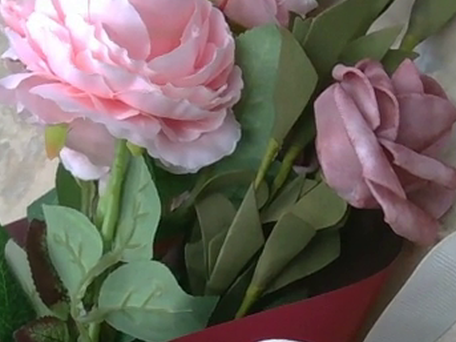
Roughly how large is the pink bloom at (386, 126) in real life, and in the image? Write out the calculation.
Physical size: about 4.3 cm
Endpoints: (384, 71), (391, 227)
Size in the image = sqrt((391 - 384)^2 + (227 - 71)^2) = 156 px
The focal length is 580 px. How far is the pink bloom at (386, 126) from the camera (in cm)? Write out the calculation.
Distance from the camera = focal length * physical size / size in the image = 580 * 4.3 / 156 = 16.0 cm
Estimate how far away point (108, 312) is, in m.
0.19
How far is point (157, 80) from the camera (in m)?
0.16
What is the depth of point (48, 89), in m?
0.16
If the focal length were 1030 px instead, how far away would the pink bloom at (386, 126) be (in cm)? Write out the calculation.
Distance from the camera = focal length * physical size / size in the image = 1030 * 4.3 / 156 = 28.4 cm
